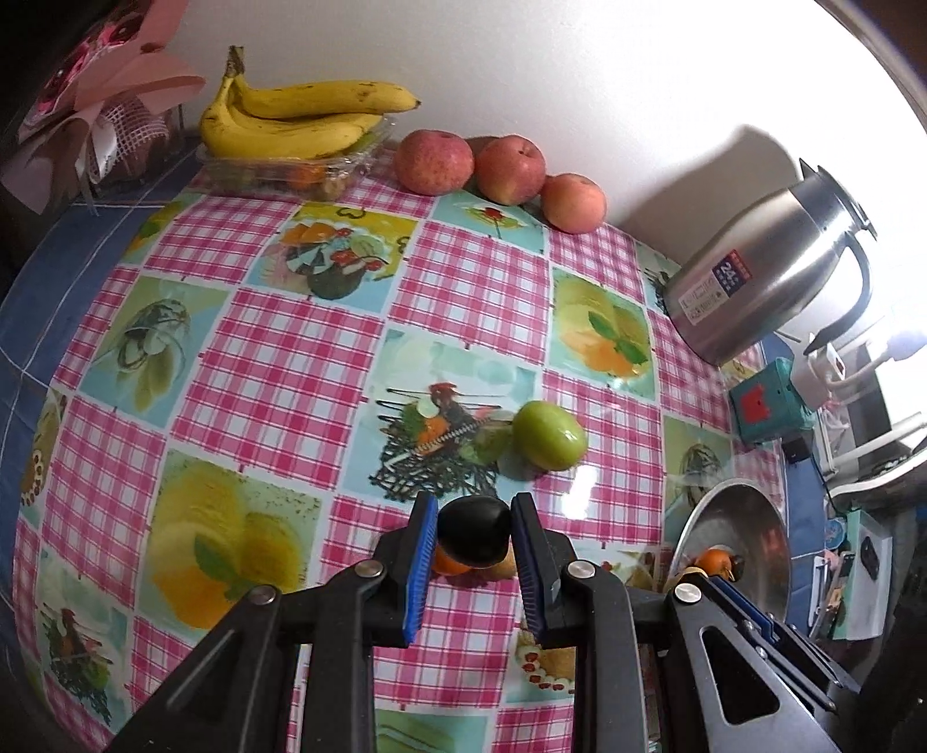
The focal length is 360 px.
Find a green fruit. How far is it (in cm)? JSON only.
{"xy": [548, 435], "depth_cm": 20.7}
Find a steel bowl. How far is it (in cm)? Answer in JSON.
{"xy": [735, 519], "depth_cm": 26.7}
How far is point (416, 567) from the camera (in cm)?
7.9
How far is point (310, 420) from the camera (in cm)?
20.3
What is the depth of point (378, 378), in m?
0.225
